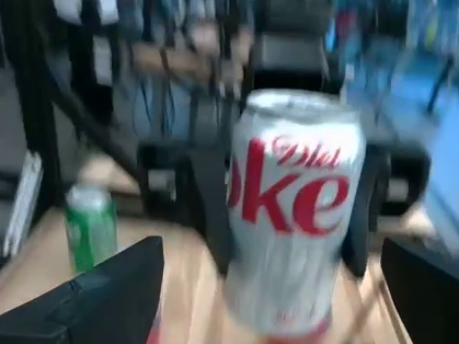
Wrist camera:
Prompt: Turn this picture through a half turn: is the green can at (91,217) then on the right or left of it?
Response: Right

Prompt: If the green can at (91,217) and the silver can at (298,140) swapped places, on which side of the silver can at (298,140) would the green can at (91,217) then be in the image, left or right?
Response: Right

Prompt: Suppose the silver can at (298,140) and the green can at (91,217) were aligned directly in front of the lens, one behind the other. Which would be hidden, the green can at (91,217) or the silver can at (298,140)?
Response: The green can

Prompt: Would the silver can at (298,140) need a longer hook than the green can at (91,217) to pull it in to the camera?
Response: No

